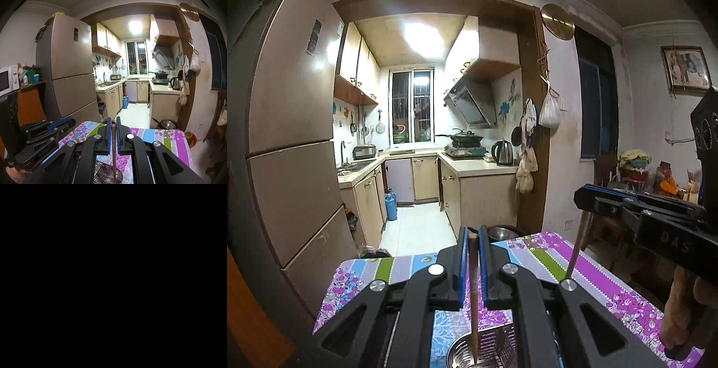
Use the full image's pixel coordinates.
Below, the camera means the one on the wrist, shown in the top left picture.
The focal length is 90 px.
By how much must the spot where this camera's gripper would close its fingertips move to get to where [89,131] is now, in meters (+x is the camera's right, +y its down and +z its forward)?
(-0.165, 0.212, 0.435)

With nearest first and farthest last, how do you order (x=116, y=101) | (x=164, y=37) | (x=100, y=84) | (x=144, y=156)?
(x=144, y=156), (x=164, y=37), (x=116, y=101), (x=100, y=84)

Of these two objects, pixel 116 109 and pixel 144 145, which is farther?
pixel 116 109

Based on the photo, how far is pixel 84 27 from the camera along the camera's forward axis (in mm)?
774

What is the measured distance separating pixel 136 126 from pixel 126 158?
4.738 feet

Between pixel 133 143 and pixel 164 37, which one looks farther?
pixel 164 37

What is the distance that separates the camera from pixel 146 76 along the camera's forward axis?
2.93 metres

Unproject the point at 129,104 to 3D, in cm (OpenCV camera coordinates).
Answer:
(52.6, 27.6, 287.4)

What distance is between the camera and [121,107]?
103.72 inches

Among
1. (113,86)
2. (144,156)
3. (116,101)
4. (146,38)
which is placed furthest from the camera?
(146,38)

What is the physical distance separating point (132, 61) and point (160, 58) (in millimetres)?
1376

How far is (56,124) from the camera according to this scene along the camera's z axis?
0.452 ft

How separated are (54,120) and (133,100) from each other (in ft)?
8.37

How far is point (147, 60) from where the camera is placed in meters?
2.85

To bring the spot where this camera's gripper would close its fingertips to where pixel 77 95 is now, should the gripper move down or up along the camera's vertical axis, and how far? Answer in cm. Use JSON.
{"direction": "up", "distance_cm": 4.6}

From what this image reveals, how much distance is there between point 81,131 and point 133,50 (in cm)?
322.5

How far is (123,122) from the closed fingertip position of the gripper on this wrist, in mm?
1831

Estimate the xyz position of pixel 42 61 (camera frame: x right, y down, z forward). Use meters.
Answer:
(-0.748, -0.370, 0.640)

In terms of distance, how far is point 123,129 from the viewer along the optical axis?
0.10m

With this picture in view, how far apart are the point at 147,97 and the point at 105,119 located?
1719 mm

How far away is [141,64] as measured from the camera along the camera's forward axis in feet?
9.94

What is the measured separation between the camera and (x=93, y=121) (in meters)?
1.07

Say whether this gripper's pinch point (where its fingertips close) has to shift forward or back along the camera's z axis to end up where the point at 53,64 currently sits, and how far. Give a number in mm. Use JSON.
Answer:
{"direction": "forward", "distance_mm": 429}

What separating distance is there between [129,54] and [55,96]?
307.7cm

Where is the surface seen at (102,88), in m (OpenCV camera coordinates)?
(-0.198, -0.151, 1.669)

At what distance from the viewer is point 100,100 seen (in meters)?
1.61

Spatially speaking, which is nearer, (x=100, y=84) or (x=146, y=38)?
(x=100, y=84)
